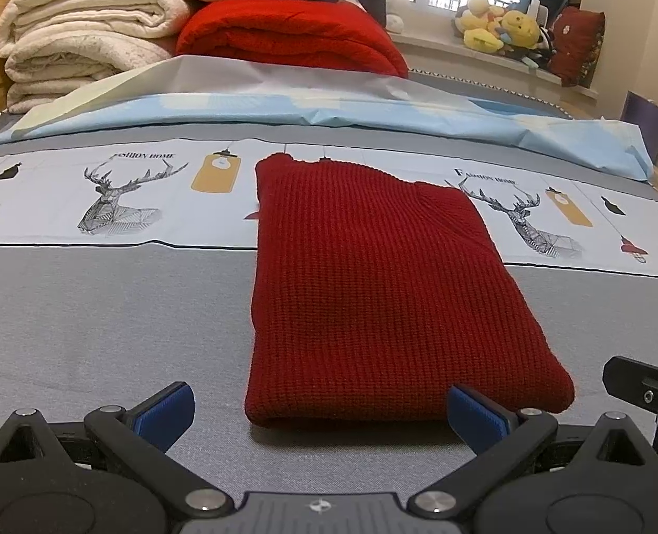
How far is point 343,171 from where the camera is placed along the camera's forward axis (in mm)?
390

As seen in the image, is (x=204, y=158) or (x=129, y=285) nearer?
(x=129, y=285)

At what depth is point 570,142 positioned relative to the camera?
2.757 ft

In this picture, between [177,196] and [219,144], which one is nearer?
[177,196]

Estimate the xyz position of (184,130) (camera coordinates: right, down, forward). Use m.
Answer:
(-0.276, -0.268, 0.688)

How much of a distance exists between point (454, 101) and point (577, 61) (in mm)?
829

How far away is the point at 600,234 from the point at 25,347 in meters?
0.819

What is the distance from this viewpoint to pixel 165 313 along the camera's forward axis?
34.3cm

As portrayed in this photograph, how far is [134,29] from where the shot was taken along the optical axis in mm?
751

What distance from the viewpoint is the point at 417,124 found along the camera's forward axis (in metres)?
0.783

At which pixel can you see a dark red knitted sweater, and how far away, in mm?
(381,287), 275 mm

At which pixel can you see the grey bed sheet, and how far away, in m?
(72, 318), 0.323 m

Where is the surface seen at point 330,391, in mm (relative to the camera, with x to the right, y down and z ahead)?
(1, 78, 236)

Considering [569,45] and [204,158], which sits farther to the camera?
[569,45]

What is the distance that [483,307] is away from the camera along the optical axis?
0.272 meters

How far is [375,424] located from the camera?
277 mm

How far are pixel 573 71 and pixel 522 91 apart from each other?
259 mm

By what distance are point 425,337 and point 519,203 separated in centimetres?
44.8

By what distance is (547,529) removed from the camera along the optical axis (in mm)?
45
